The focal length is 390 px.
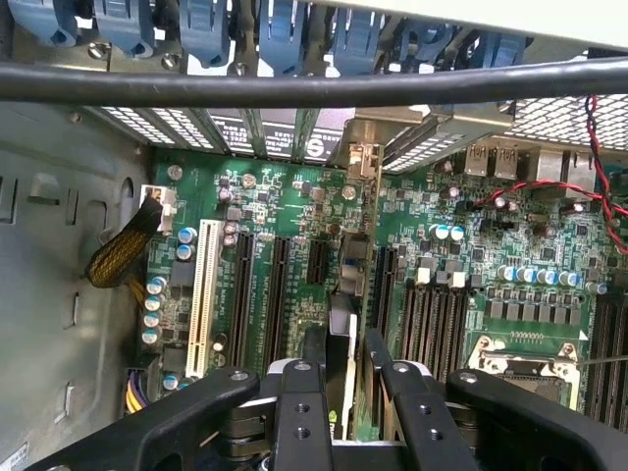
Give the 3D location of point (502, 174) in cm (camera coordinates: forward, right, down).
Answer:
(21.9, 10.8, -3.8)

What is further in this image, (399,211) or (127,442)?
(399,211)

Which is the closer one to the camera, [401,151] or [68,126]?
[68,126]

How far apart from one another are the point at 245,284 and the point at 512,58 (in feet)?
0.545

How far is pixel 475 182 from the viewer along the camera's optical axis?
0.759 ft

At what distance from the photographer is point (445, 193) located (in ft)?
0.758

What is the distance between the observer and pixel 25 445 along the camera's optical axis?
5.38 inches

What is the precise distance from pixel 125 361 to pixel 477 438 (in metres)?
0.189

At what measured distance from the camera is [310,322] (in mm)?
227

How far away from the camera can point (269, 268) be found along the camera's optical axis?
224mm

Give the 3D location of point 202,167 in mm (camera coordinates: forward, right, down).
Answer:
(220, -63, -42)

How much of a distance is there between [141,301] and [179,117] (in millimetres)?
116

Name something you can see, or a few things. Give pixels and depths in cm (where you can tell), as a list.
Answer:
- green motherboard (461,206): 23.1 cm
- gpu (343,294)
- black cable (315,84)

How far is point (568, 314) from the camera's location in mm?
237

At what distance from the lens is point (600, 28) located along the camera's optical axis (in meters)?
0.078

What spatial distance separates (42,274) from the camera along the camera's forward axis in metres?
0.136

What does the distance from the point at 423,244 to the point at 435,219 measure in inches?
0.67

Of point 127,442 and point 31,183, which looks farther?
point 31,183
